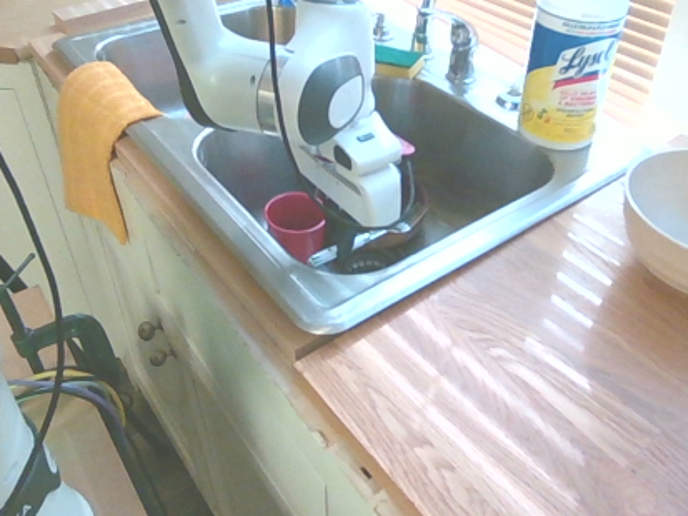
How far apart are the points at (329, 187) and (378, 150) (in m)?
0.114
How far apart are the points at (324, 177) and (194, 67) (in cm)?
23.2
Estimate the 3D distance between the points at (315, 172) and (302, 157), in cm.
3.3
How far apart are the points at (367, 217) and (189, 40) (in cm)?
27.6
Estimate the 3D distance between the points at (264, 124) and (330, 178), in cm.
17.5
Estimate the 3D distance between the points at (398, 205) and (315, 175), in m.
0.133
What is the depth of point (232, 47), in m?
0.655
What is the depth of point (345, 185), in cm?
76.9
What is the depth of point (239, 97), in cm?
63.7
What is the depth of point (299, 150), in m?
0.847
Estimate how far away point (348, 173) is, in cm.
73.1
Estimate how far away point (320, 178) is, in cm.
82.0
